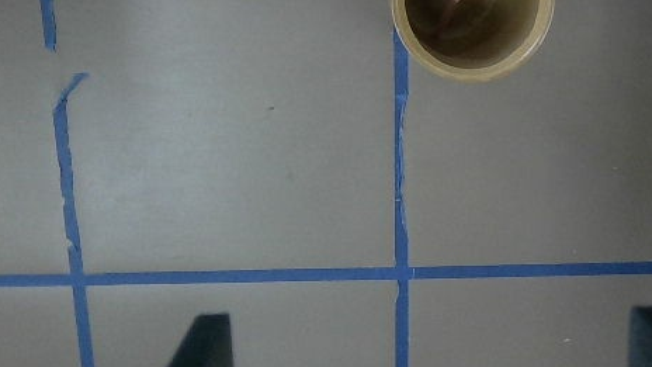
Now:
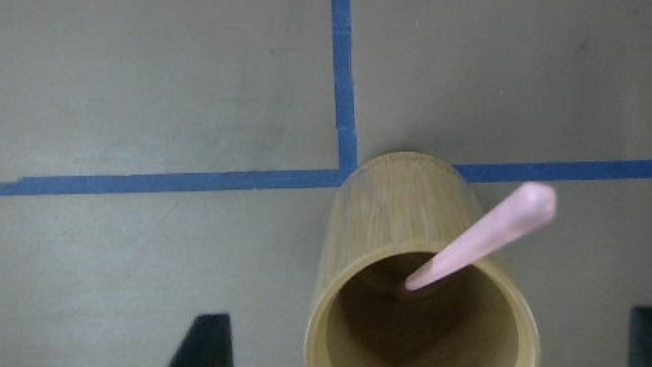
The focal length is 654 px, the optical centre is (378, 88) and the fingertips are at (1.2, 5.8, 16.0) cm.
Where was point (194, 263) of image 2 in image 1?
[280, 18]
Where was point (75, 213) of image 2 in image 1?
out of view
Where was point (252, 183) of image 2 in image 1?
out of view
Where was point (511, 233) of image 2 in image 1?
out of view
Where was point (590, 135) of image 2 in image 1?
out of view
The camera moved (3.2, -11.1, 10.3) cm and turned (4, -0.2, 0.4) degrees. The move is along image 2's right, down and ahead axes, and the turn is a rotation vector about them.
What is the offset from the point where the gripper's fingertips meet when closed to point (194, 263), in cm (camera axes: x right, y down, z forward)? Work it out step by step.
Match in image 1: (280, 18)
Lens distortion: small
With the camera's turn undone = (280, 18) rotated by (-4, 0.2, -0.4) degrees = (282, 65)
Disparity in y = 65 − 263 = -198 px
Pixels from centre = 65 − 88 = -23 px
Depth = (focal length × move down − pixels from centre × move ahead) / disparity = (654 × (-11.1) − (-23) × 10.3) / (-198) = (-7259.4 − (-236.9)) / (-198) = -7022.5 / (-198) = 35.5 cm
Right of the camera = (x − centre x) × depth / focal length = (194 − 378) × 35.5 / 654 = -10.0 cm
Down from the camera = (y − centre y) × depth / focal length = (263 − 88) × 35.5 / 654 = 9.5 cm
From the fingertips = (right, down, depth) − fingertips = (-10.0, 9.5, 35.5) − (1.2, 5.8, 16.0) = (-11.2, 3.7, 19.5) cm
Between the fingers? no
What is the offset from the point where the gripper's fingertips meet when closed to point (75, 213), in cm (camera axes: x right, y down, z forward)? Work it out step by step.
Match in image 1: out of view, so can't triangulate
Depth ≈ 35.0 cm
Right of the camera = (x − centre x) × depth / focal length = (75 − 378) × 35.0 / 654 = -16.2 cm
Down from the camera = (y − centre y) × depth / focal length = (213 − 88) × 35.0 / 654 = 6.7 cm
From the fingertips = (right, down, depth) − fingertips = (-16.2, 6.7, 35.0) − (1.2, 5.8, 16.0) = (-17.4, 0.9, 19.0) cm
Between the fingers? no
